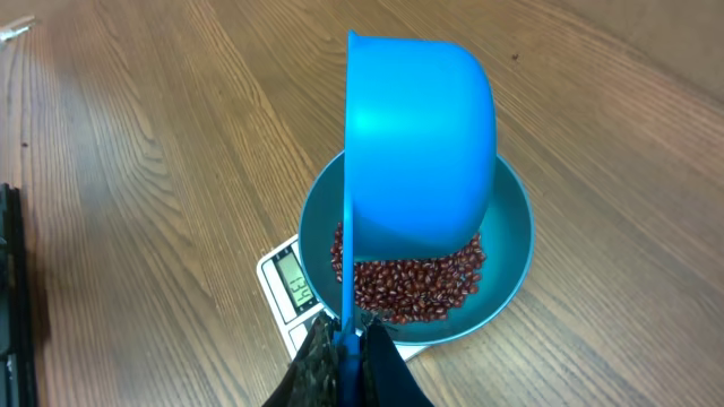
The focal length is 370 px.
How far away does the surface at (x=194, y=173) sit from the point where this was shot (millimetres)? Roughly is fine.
462 mm

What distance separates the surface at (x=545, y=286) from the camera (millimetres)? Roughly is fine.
321 mm

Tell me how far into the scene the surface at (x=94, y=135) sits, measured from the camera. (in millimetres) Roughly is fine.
537 mm

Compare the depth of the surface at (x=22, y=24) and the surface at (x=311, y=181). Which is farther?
The surface at (x=22, y=24)

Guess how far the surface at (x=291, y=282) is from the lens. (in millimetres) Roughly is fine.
356 mm

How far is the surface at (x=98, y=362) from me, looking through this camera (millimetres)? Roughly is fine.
381 mm

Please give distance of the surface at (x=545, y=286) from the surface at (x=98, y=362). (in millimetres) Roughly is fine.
451 mm

